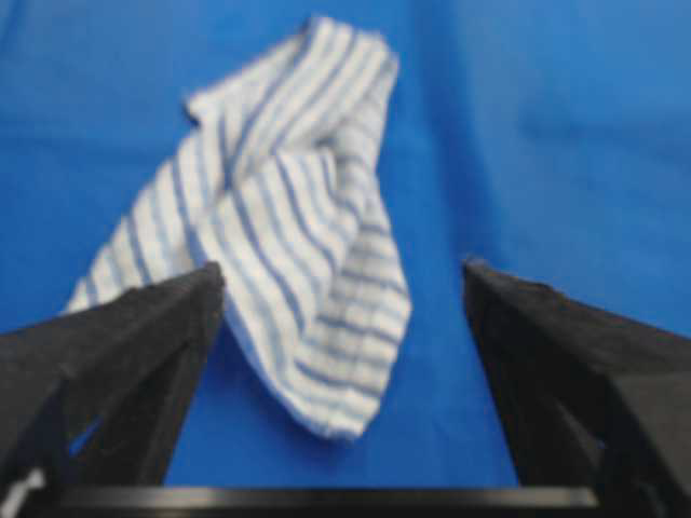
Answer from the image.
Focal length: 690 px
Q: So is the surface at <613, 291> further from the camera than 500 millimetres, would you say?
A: No.
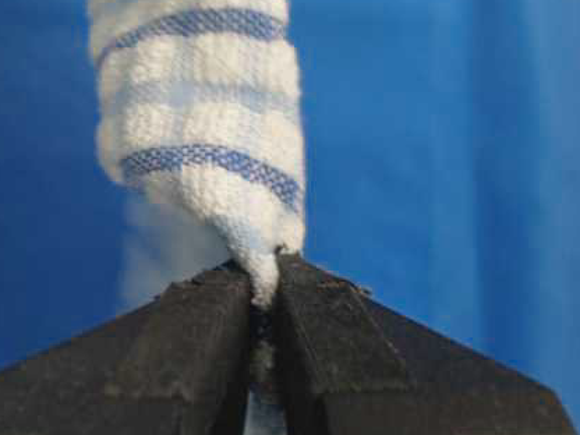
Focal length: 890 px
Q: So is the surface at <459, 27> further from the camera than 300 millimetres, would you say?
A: Yes.
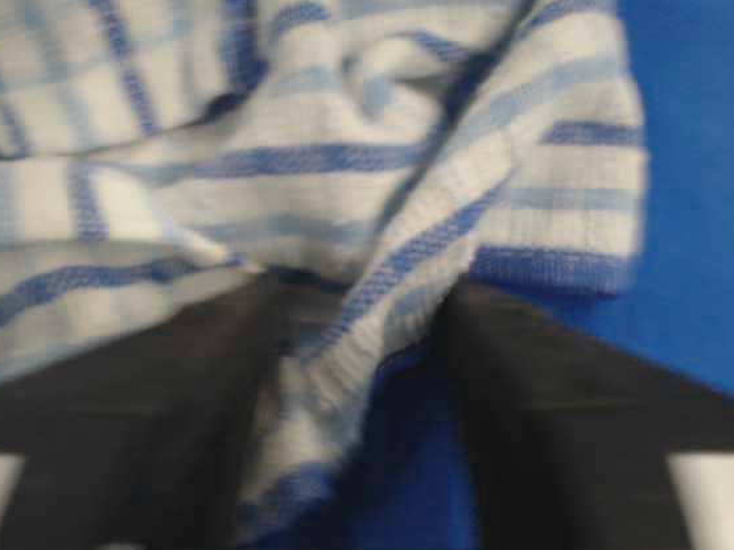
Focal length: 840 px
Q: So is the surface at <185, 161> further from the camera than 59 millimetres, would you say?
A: Yes.
